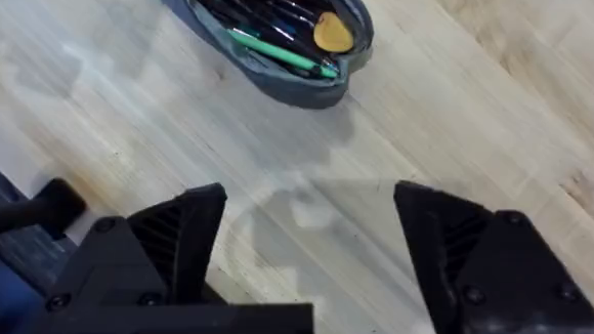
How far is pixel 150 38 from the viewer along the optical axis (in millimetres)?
397

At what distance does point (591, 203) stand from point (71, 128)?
0.552m

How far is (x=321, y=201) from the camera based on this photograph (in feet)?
1.292

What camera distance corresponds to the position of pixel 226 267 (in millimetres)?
400

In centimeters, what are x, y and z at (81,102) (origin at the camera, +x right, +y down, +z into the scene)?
(-22.7, -6.8, 40.2)

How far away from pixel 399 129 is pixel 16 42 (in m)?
0.413

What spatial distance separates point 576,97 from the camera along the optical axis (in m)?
0.379

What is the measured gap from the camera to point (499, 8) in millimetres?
380

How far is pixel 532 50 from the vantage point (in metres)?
0.380

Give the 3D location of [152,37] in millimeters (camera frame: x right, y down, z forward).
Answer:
(-151, -136, 396)

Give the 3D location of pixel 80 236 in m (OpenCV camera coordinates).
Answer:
(-0.232, 0.074, 0.408)

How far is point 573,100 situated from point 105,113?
0.488m

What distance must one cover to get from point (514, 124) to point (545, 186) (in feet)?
0.239

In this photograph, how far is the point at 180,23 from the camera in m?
0.395

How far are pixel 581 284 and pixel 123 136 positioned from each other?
0.506m

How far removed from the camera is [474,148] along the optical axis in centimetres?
38.5

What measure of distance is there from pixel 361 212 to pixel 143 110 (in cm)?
25.3

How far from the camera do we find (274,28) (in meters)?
0.357
